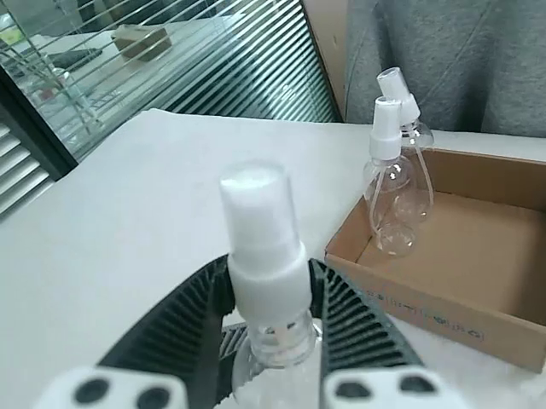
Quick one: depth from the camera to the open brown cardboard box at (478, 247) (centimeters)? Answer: 32.8cm
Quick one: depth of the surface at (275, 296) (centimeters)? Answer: 11.8cm
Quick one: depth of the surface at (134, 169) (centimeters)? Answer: 61.9cm
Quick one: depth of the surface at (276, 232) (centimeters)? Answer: 11.2cm
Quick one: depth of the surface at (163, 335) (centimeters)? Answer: 9.1cm
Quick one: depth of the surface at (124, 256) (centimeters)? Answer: 46.7cm
